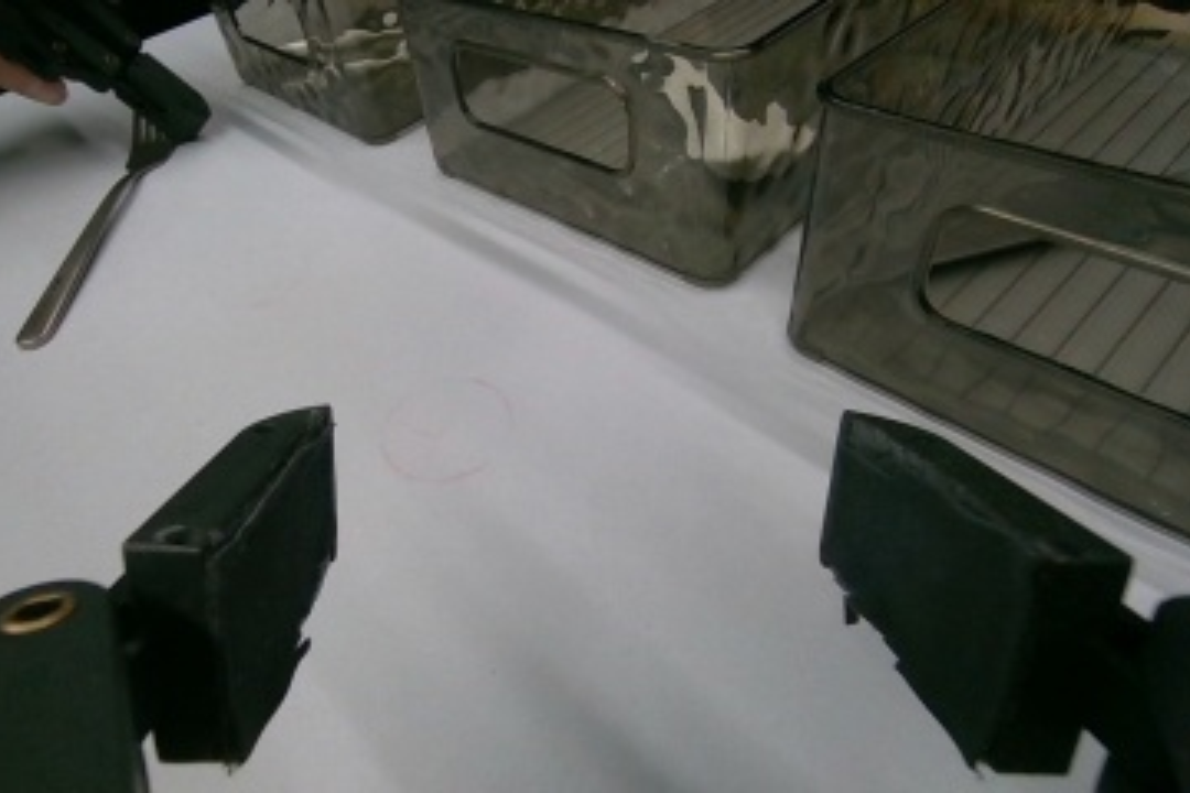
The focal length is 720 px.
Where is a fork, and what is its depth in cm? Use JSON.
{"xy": [150, 147], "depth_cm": 37.3}
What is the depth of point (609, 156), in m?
0.296
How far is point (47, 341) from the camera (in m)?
0.275
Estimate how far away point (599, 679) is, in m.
0.155
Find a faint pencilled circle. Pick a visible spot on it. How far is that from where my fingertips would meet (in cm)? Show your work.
Where the fingertips would meet: pixel (565, 438), depth ≈ 11.2 cm
Faint pencilled circle: pixel (447, 431), depth ≈ 21.1 cm
Forward = object depth − fingertip depth = 21.1 − 11.2 = 9.9 cm
Right of the fingertips ≈ -2.7 cm
Down from the fingertips ≈ 0.4 cm
Total distance = √(forward² + right² + down²) = √(9.9² + (-2.7)² + 0.4²) = 10.3 cm
